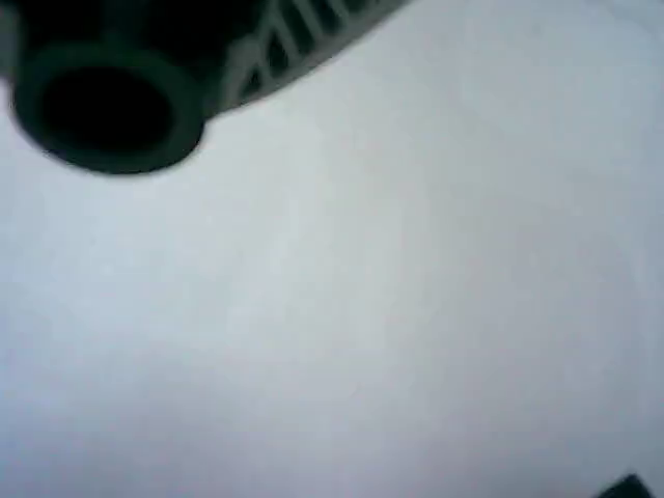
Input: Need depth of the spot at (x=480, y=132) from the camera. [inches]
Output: 6.5 inches
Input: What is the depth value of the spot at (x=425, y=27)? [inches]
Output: 5.9 inches
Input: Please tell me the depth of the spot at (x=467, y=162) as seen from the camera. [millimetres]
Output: 170 millimetres
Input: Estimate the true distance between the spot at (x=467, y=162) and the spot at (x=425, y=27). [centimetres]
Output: 4.8 centimetres
